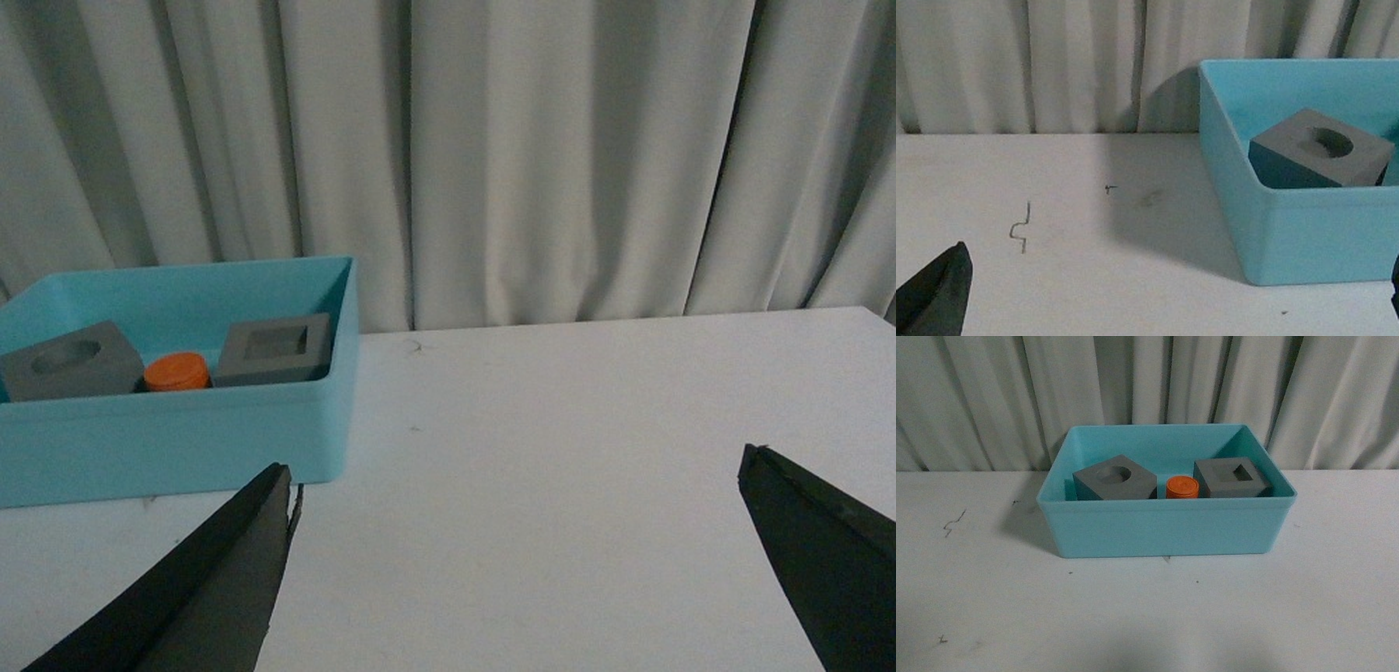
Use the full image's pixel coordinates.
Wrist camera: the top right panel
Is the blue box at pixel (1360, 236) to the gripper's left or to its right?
Right

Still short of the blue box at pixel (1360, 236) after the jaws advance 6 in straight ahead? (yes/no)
Yes

